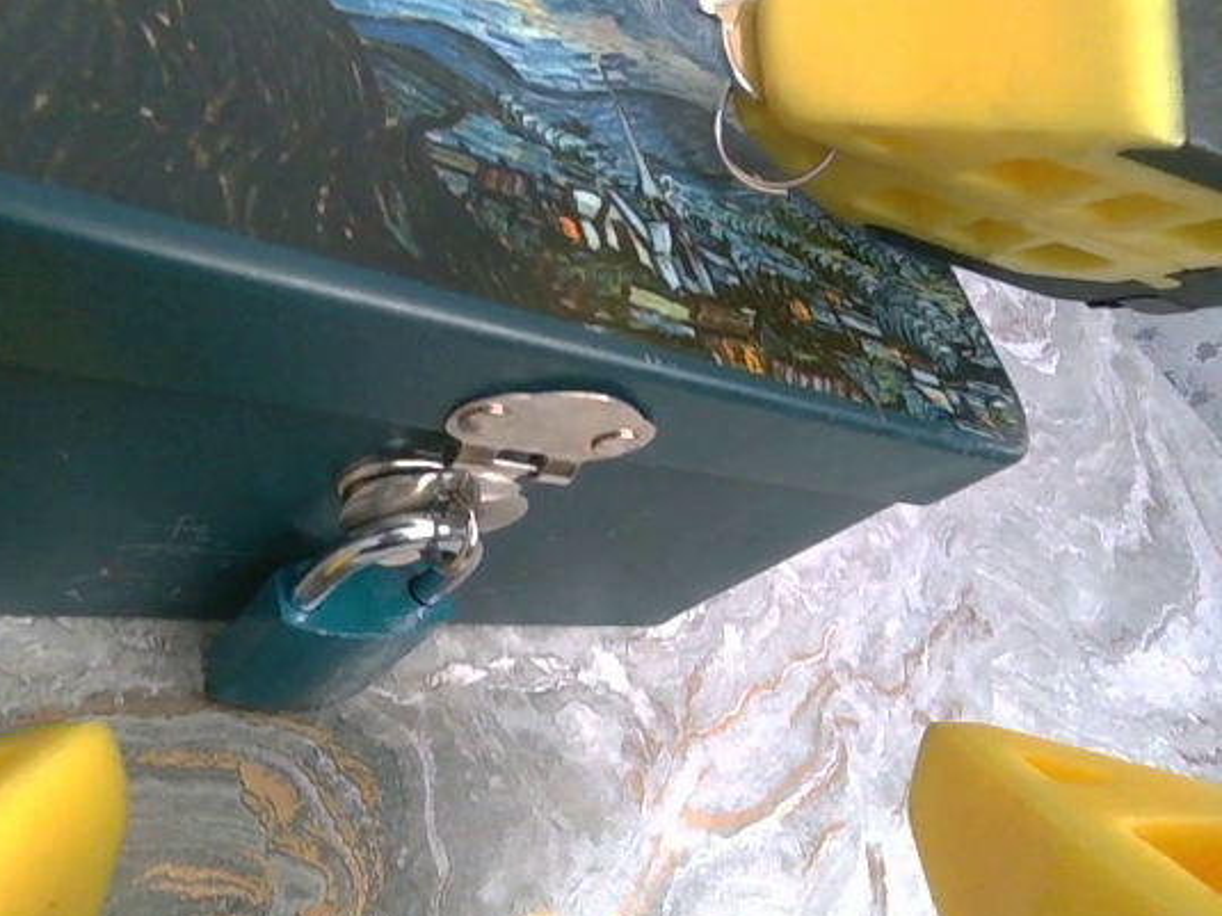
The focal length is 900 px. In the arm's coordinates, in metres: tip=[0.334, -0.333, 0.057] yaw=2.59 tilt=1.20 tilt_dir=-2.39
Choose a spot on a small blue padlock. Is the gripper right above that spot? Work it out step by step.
Small blue padlock: pixel (325, 629)
Where the gripper would land: (350, 854)
Error right in the image ≈ -0.019 m
Error up in the image ≈ 0.017 m
Image right, in the arm's axes = (cos(yaw), sin(yaw)) = (cos(2.59), sin(2.59)) = (-0.852, 0.524)
Image up, in the arm's axes = (-sin(yaw), cos(yaw)) = (-0.524, -0.852)
Move = error right × image right + error up × image up = -0.019 × (-0.852, 0.524) + 0.017 × (-0.524, -0.852) = (0.007, -0.024) m
New position = tip + move = (0.334, -0.333) + (0.007, -0.024) = (0.341, -0.357) m
Length of the move = √(0.007² + (-0.024)²) = 0.025 m
Lined up (within 0.02 m)? 0.025 ≥ 0.02, so no
